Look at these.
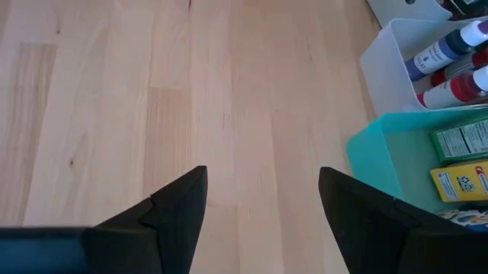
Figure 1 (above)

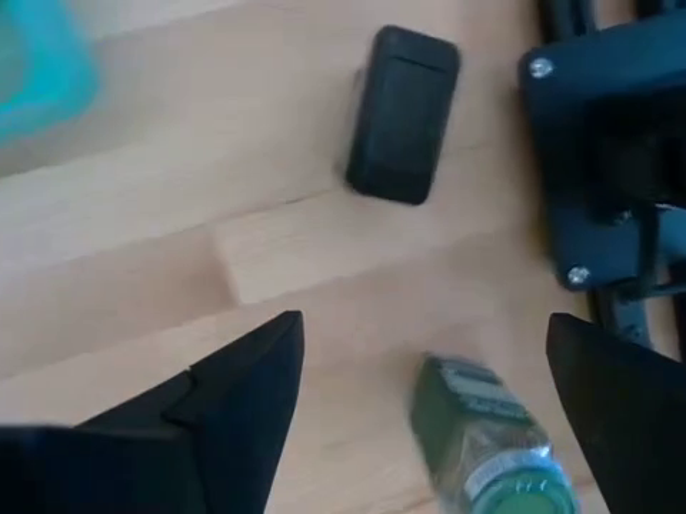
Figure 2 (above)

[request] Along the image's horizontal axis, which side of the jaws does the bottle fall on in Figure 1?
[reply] Right.
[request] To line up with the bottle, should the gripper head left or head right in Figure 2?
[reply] Right.
